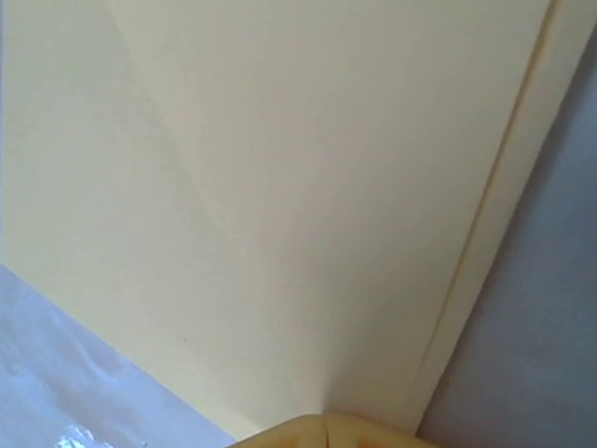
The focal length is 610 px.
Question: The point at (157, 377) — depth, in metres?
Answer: 0.115 m

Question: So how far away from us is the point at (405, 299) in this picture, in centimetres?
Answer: 8.0 cm

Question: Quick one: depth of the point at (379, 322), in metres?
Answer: 0.083 m

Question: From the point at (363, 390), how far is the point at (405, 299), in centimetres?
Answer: 1.7 cm

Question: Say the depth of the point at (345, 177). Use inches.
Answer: 3.1 in

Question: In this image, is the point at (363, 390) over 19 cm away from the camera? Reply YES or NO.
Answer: NO

